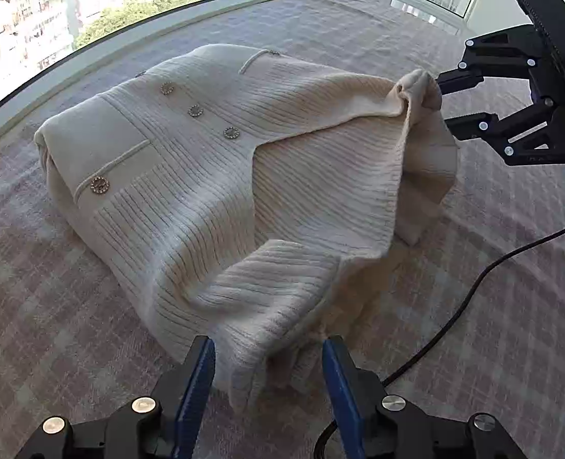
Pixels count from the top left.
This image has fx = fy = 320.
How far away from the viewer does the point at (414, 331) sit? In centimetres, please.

Around 18.8 cm.

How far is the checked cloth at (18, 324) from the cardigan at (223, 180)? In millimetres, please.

Around 168 mm.

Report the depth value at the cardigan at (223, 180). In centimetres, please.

Around 18.4 cm.

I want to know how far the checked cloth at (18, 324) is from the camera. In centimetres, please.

Around 14.6 cm.

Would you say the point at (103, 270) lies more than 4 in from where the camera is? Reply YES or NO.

YES.

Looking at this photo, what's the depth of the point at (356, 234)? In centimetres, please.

Around 17.7 cm.

